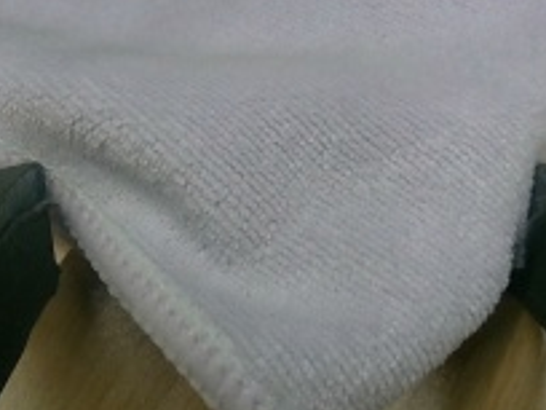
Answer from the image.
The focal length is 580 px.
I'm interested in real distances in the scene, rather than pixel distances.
**Question:** How far are point (231, 352) and point (9, 312) from each other?
**Answer:** About 3.0 centimeters

**Question:** Less than 20 centimeters from the camera: is that where point (116, 143) is?
**Answer:** Yes

**Question:** Tell me the distance from the viewpoint to the towel at (263, 127). It may not be in the frame, in which case answer N/A.
**Answer:** About 9.6 centimeters

